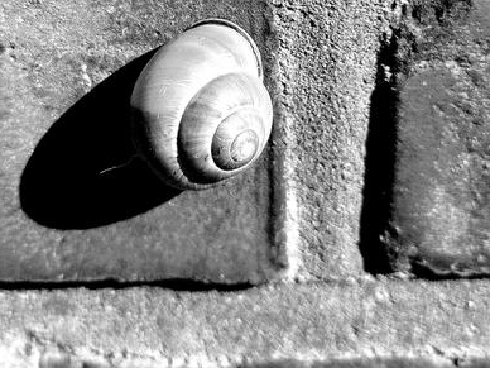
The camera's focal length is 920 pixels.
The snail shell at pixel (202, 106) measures 2.3 cm across.
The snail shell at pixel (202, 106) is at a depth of 12.6 cm.
